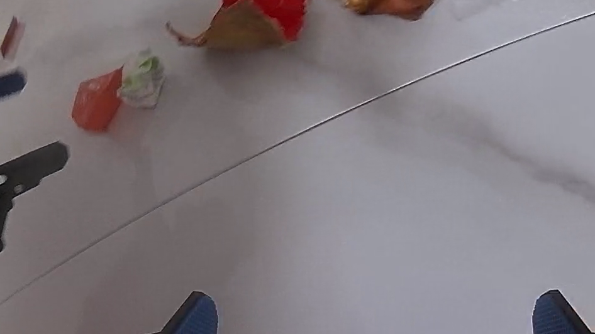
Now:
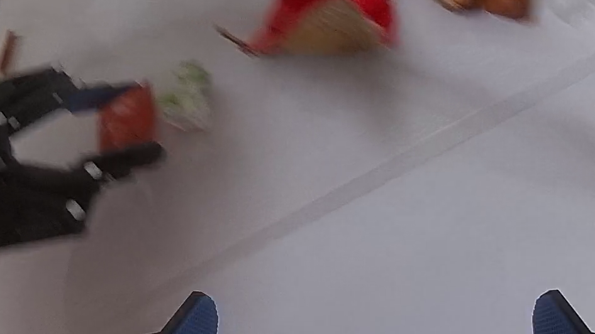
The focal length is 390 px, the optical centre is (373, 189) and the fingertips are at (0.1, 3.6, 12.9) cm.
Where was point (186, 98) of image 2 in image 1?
[139, 81]
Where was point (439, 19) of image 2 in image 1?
[347, 21]
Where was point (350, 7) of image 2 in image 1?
[250, 8]
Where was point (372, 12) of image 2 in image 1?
[280, 16]
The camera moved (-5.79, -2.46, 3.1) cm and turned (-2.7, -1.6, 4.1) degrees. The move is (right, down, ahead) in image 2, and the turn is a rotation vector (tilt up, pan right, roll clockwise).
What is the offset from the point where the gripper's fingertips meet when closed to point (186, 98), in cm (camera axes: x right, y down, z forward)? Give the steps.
In image 1: (139, 81)
Lens distortion: too large to triangulate
Depth by eye ≈ 21.3 cm
Right of the camera ≈ -11.3 cm
Down from the camera ≈ -5.5 cm
Offset = (right, down, depth) - fingertips = (-11.3, -5.5, 21.3) - (0.1, 3.6, 12.9) = (-11.4, -9.1, 8.4) cm
Between the fingers? no
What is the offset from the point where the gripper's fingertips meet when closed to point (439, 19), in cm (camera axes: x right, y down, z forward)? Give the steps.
In image 1: (347, 21)
Lens distortion: too large to triangulate
Depth by eye ≈ 20.7 cm
Right of the camera ≈ 3.8 cm
Down from the camera ≈ -9.8 cm
Offset = (right, down, depth) - fingertips = (3.8, -9.8, 20.7) - (0.1, 3.6, 12.9) = (3.7, -13.4, 7.8) cm
Between the fingers? no
